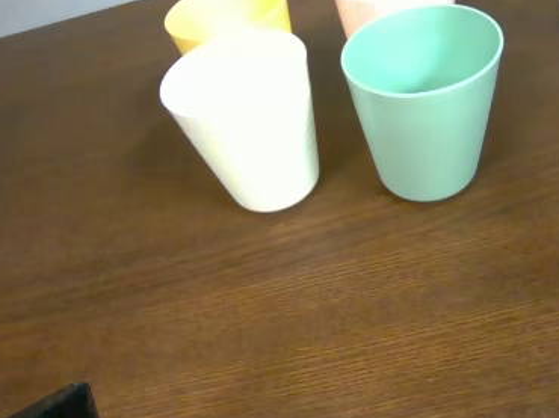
As the camera sees it, on which side, left or right, is the yellow cup at (242, 0) free to be touched without a sideways swipe also catching the teal cup at (420, 58)?
(A) right
(B) left
B
With a dark bar growing down from the image's top, would the white cup at (236, 89) stay uncovered longer than the yellow cup at (242, 0)?
(A) yes
(B) no
A
If this photo were flipped left to right, which half would the teal cup at (420, 58) appear in, right or left?
(A) left
(B) right
A
